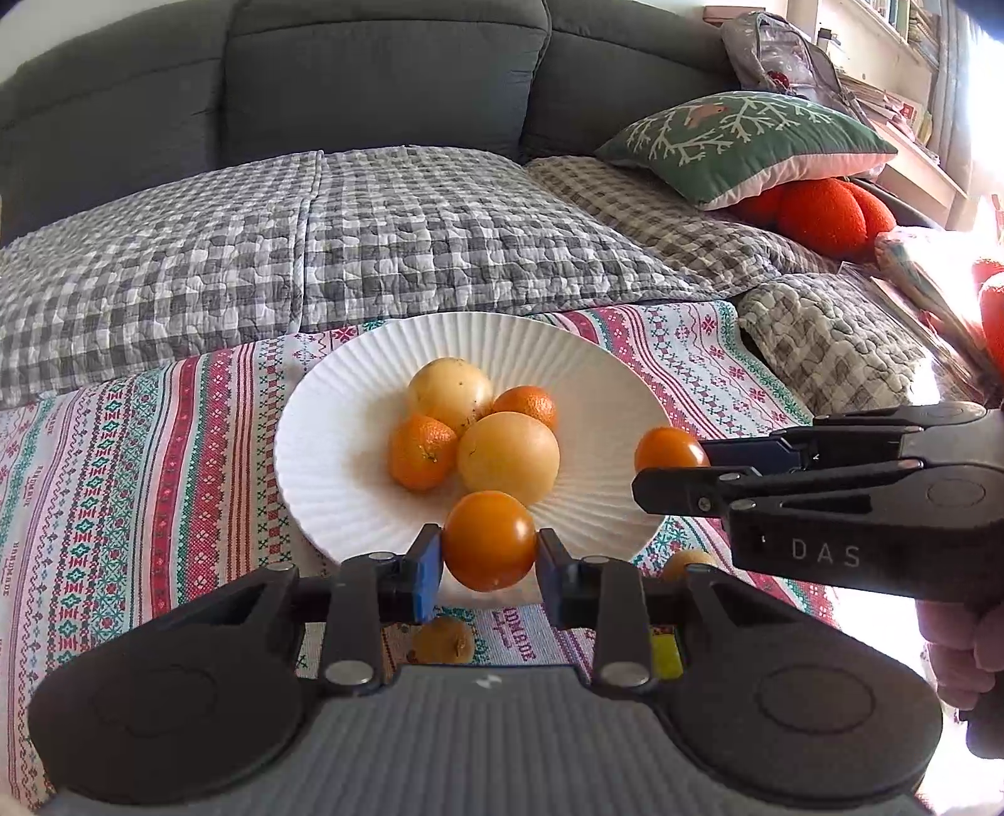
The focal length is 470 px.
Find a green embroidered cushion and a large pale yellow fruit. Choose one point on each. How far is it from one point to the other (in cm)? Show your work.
Green embroidered cushion: pixel (720, 148), depth ≈ 44.6 cm
Large pale yellow fruit: pixel (507, 451), depth ≈ 21.8 cm
Difference in the image plane ≈ 45.0 cm
Depth difference = 44.6 - 21.8 = 22.8 cm
Straight-line distance = √(difference in the image plane² + depth difference²) = √(45.0² + 22.8²) = 50.4 cm
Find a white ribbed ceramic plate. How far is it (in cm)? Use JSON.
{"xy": [336, 423], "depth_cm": 25.0}
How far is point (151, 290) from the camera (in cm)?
30.3
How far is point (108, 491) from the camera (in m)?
0.222
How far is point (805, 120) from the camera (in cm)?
40.1
